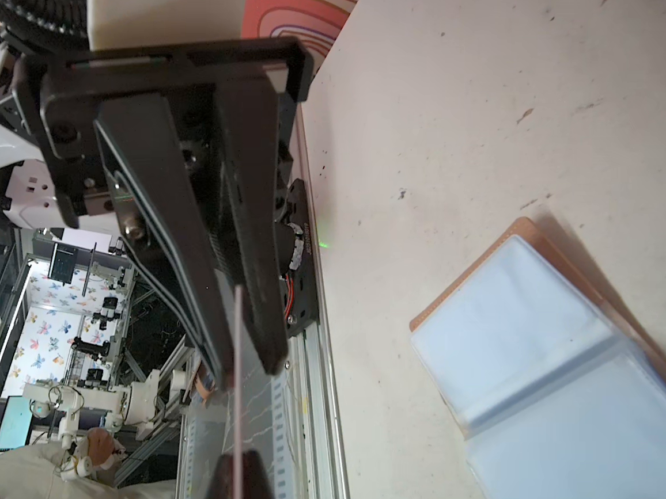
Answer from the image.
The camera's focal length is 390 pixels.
The camera sees the point at (655, 346) at a depth of 203 mm.
The z-distance from the camera to the point at (419, 156) is 357 mm.
The estimated depth of the point at (454, 107) from the camera is 334 mm.
Straight-line distance, the point at (258, 340) to the point at (477, 257): 216 mm.
In the comparison between the point at (477, 257) and the point at (408, 275), the closer to the camera is the point at (477, 257).
The distance from the camera to the point at (258, 340) is 102 mm.
The point at (9, 148) is at a depth of 221 mm.
